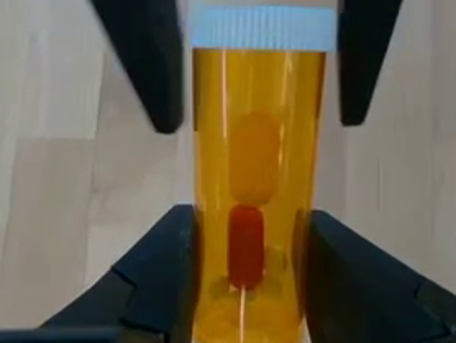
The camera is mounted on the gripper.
### Estimate the actual length of the white ribbed cap. (in inches) Just the number.
1.0

### Camera-to-orange medicine bottle range, in inches? Just the number.
3.6

